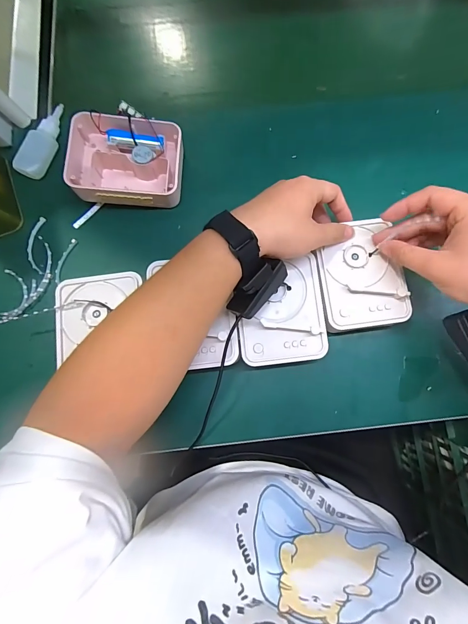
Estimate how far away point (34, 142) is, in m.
0.413
